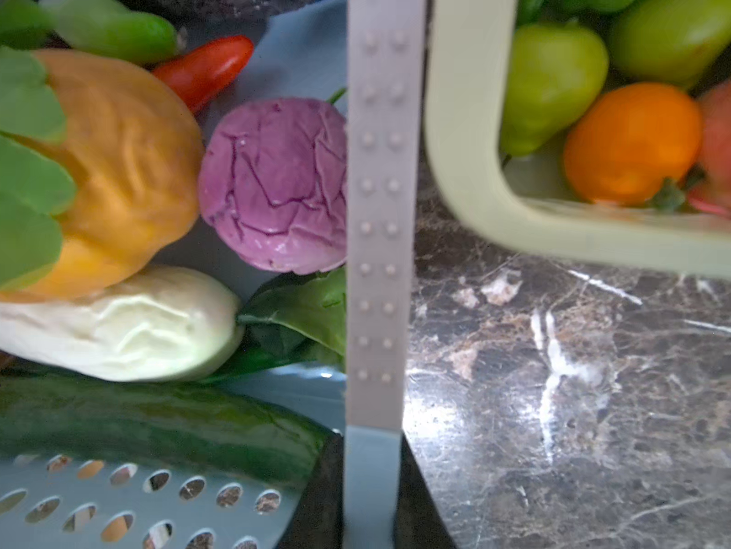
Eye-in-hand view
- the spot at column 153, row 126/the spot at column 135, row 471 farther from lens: the spot at column 135, row 471
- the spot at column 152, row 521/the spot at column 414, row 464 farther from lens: the spot at column 152, row 521
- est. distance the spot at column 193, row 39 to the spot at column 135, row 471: 16.5 centimetres
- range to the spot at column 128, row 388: 12.8 centimetres
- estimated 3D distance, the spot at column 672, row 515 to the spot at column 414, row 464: 15.4 centimetres
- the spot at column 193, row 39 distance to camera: 12.2 centimetres
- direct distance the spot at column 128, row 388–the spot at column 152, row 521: 4.8 centimetres
